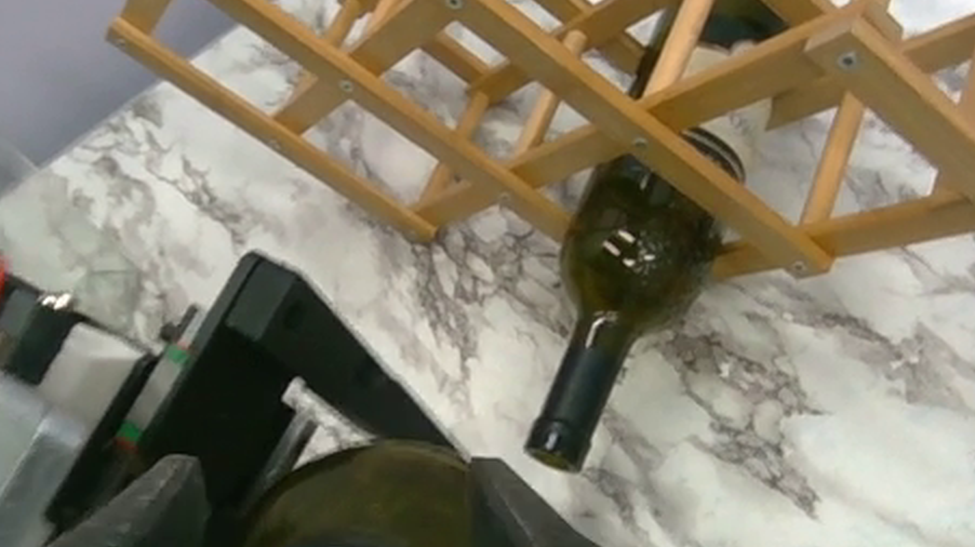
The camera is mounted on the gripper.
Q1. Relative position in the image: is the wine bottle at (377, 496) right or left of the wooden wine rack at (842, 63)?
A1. left

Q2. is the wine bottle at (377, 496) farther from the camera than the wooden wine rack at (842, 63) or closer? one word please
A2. closer

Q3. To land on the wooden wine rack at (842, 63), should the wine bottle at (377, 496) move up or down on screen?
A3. up

